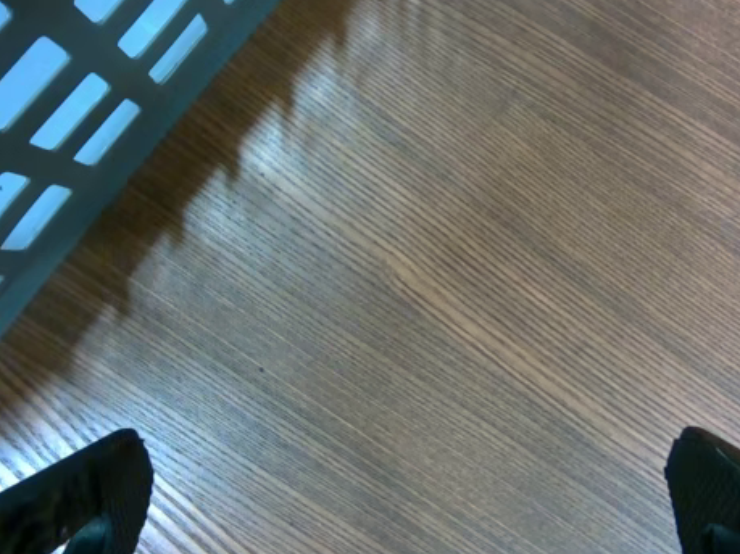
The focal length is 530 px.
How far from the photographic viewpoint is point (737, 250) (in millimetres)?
212

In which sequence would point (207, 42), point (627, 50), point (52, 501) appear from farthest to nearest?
point (627, 50), point (207, 42), point (52, 501)

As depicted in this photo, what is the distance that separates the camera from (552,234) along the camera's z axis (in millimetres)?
219

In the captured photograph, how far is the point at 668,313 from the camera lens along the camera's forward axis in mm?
212

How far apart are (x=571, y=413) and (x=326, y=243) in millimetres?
125

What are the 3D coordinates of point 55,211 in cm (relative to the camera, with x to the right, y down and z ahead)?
(-10.8, -2.3, 18.9)

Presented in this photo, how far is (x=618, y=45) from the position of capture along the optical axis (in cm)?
22.2

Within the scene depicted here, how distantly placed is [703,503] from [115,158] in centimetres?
20.7

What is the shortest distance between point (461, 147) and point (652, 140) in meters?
0.084

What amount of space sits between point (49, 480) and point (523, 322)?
17.8 cm

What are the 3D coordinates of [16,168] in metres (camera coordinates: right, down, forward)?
(-0.097, -0.030, 0.152)

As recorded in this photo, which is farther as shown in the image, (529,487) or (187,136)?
(187,136)

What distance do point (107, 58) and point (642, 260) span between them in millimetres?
208

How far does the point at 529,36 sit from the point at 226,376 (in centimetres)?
19.7

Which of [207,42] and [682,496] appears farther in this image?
[207,42]

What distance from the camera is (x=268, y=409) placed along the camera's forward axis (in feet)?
0.731

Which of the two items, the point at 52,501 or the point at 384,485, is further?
the point at 384,485

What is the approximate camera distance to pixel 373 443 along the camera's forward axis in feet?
0.717

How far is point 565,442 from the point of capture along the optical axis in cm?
21.2

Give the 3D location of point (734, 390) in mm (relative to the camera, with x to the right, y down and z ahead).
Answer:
(154, 48, 208)

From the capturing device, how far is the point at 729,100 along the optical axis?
216 millimetres

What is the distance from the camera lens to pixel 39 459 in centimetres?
22.9

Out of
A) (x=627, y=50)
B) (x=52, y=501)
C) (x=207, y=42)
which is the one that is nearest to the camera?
(x=52, y=501)
